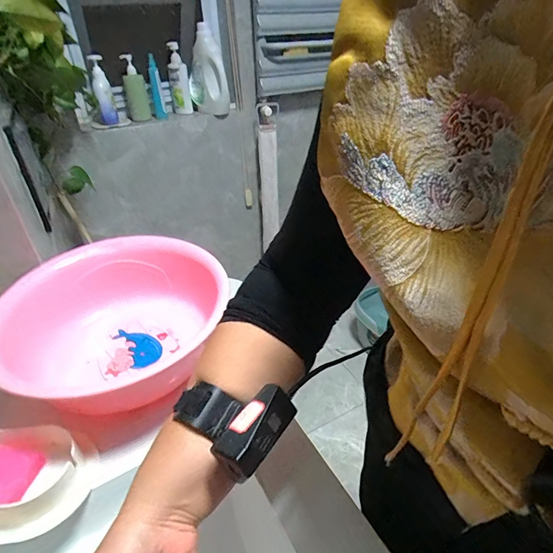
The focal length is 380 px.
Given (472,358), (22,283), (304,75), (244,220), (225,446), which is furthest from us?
(244,220)

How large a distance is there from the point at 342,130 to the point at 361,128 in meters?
0.011

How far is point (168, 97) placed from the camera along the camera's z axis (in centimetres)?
144.7

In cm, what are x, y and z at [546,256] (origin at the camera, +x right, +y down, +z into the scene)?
(11.4, -0.8, 15.8)

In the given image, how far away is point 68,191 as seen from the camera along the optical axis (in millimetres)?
1188

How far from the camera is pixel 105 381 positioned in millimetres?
531

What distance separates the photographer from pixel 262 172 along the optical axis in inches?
62.62

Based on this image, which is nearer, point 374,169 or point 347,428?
point 374,169

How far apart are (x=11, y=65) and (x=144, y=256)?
51.6 cm

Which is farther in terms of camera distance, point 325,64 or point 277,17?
point 325,64

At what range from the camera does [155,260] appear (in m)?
0.679

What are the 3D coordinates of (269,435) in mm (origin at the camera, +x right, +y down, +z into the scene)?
(-6, 117, 277)

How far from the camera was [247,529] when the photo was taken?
20.22 inches

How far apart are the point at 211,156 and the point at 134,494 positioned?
138.8 centimetres

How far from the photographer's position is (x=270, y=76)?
4.582 feet

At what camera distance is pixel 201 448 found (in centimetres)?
29.2

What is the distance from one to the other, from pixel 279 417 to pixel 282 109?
4.647ft

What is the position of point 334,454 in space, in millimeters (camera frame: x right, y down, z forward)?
(199, 606, 1286)

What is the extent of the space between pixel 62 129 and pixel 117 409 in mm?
903

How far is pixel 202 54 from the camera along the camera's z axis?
134.9 cm

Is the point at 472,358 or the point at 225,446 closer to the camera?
the point at 472,358

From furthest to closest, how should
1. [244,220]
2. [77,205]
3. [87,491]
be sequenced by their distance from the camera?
[244,220] → [77,205] → [87,491]

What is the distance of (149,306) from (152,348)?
0.098 metres
